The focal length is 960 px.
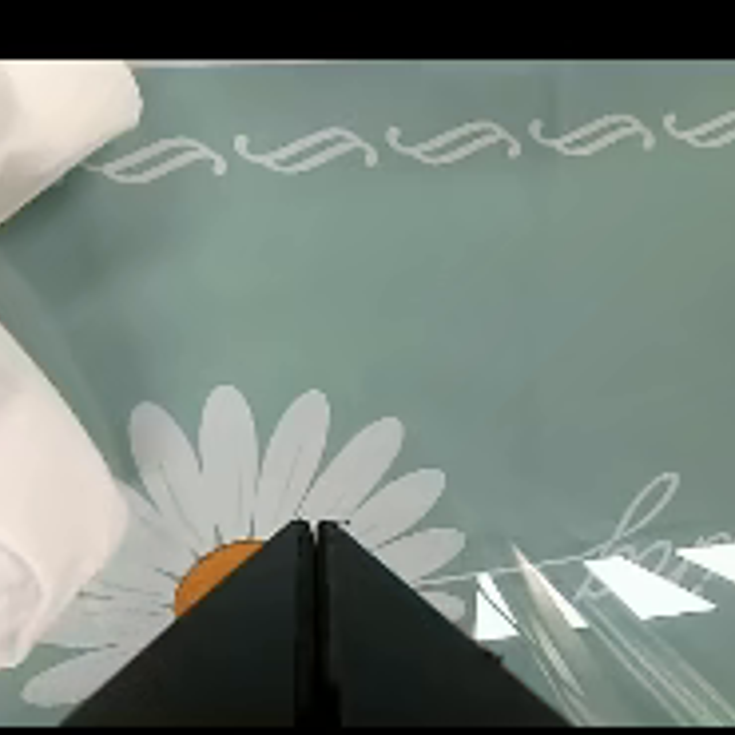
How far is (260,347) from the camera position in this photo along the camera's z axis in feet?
0.744

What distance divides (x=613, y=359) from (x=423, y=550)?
71 mm

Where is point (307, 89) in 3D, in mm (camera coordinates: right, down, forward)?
(-13, -62, 214)

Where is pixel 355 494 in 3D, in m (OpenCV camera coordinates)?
(-0.003, 0.033, 0.245)

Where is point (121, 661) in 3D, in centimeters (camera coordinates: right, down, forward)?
(-6.3, 7.6, 24.0)

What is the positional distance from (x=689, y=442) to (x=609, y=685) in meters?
0.078

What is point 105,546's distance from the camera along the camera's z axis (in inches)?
7.41

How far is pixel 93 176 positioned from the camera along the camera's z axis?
0.675 ft

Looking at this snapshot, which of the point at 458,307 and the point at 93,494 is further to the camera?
the point at 458,307

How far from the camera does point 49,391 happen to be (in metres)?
0.170

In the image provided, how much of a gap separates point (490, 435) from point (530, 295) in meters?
0.037

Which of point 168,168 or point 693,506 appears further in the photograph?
point 693,506

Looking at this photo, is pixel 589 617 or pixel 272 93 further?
pixel 589 617

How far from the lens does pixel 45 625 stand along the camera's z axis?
0.185m

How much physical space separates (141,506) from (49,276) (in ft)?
0.196

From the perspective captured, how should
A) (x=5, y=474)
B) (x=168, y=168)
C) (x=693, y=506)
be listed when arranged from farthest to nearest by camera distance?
(x=693, y=506), (x=168, y=168), (x=5, y=474)

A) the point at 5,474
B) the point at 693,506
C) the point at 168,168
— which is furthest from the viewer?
the point at 693,506

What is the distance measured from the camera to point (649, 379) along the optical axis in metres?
0.259

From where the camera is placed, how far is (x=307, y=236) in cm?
22.2

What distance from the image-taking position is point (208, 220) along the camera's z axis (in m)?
0.215

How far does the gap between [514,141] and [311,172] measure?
5.0 centimetres

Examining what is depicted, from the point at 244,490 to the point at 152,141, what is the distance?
86 mm

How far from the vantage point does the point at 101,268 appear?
0.212 m
